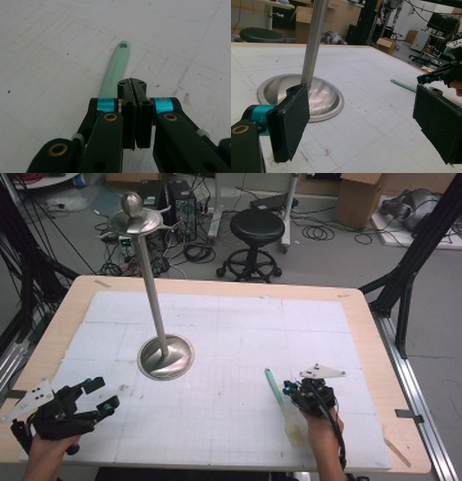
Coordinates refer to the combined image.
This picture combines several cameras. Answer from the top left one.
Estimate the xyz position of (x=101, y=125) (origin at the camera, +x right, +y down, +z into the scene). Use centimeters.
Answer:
(-0.6, 1.6, 6.2)

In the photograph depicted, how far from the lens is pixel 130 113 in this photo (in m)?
0.08

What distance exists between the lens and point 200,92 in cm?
12.9

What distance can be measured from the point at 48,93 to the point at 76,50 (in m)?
0.05

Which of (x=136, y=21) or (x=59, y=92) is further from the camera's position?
(x=136, y=21)

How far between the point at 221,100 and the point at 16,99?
0.17 metres

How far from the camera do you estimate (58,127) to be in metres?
0.12

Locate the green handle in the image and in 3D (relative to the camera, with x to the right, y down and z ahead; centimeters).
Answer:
[114,68], at (-0.1, -1.7, 14.5)

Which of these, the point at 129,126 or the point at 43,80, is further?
the point at 43,80

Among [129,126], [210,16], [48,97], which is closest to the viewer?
[129,126]

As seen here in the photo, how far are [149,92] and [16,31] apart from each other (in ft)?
0.55

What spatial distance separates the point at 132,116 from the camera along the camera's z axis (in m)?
0.08

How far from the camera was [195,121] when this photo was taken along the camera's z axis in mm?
118

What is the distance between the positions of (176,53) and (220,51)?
42 millimetres

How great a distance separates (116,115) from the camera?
0.07 m

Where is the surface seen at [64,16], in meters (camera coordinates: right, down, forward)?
(-0.063, -0.087, 0.192)

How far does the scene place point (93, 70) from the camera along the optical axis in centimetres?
14.7

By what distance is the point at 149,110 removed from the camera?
0.07m
